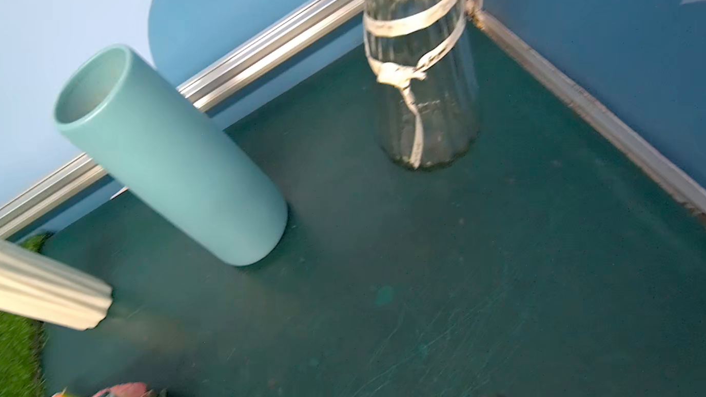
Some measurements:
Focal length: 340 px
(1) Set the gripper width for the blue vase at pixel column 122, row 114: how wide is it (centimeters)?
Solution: 8.4 centimeters
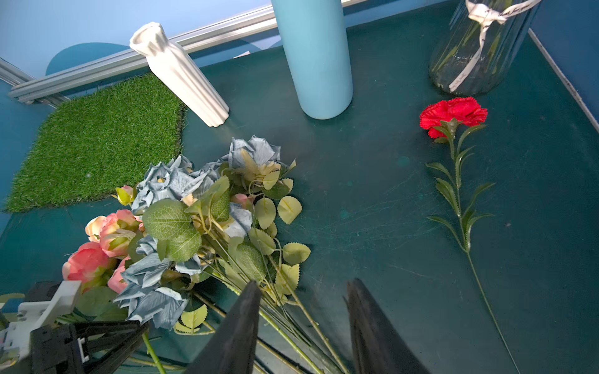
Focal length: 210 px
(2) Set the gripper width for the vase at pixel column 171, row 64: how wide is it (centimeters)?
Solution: 5.8 centimeters
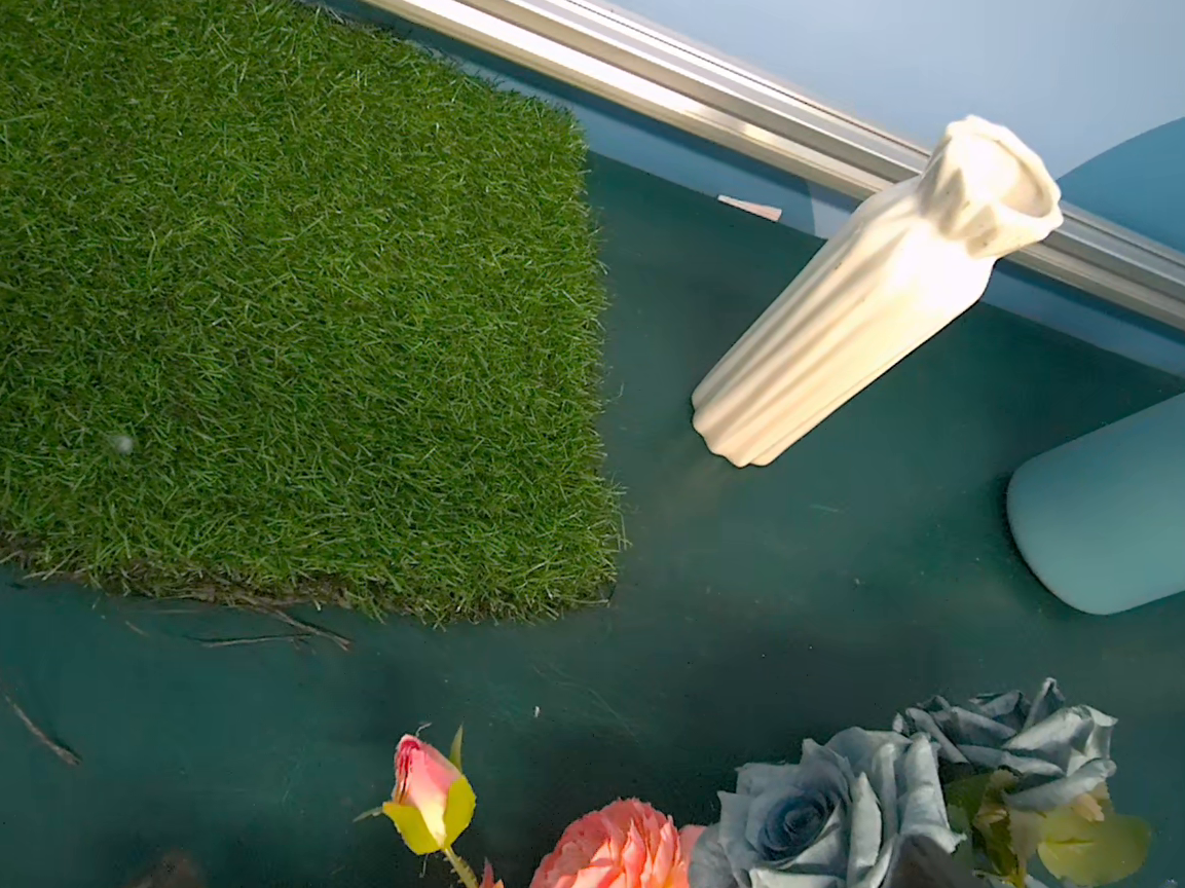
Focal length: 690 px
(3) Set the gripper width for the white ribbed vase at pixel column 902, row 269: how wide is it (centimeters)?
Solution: 5.2 centimeters
